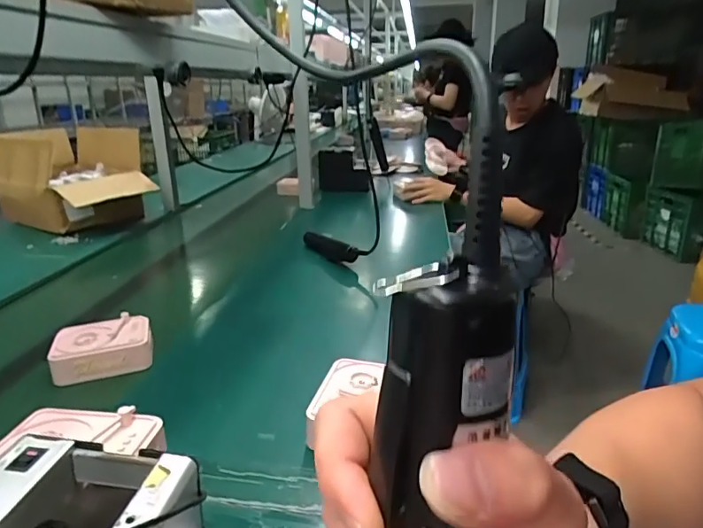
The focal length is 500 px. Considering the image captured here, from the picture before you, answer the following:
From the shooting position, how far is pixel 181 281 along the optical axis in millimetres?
1254

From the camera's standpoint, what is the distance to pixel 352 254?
40.77 inches

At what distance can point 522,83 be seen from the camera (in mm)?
1405

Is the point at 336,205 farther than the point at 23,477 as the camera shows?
Yes

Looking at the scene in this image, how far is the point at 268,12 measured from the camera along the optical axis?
1475 millimetres

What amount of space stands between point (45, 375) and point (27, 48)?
41.4cm

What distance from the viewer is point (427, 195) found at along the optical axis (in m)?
1.578

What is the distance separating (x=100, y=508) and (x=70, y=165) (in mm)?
1535

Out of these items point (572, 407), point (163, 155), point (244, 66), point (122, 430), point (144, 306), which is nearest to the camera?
point (122, 430)

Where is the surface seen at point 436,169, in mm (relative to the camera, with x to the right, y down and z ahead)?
(347, -383, 2028)

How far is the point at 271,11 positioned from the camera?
1469mm

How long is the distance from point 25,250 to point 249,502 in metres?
1.013

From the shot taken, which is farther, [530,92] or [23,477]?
[530,92]

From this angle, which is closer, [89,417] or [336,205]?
[89,417]

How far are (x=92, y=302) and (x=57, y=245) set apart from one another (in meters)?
0.204

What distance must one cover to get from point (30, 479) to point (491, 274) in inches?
12.18

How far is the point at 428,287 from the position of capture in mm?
141

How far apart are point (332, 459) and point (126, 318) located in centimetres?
67.6

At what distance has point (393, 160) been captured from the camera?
2.213 m

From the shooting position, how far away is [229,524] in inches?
17.82

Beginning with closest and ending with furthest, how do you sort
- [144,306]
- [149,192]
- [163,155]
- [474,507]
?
[474,507] < [144,306] < [149,192] < [163,155]

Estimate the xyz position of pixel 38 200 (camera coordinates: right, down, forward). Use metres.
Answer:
(-0.827, -0.167, 1.321)

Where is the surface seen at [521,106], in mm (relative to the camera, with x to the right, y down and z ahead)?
(489, -451, 1434)
